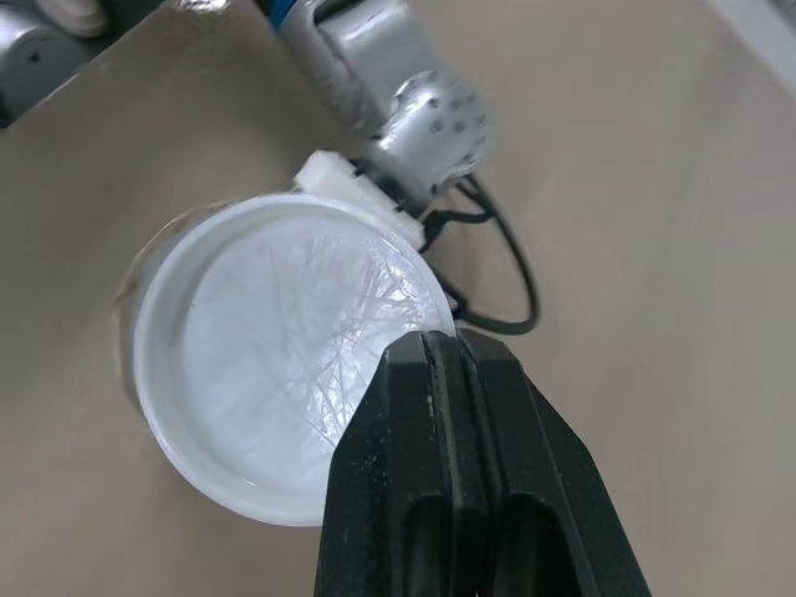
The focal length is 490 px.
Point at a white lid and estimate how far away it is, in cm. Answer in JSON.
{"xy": [275, 307], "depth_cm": 10.7}
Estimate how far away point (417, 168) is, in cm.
23.2
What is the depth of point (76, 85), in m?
0.25
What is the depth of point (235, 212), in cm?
10.2
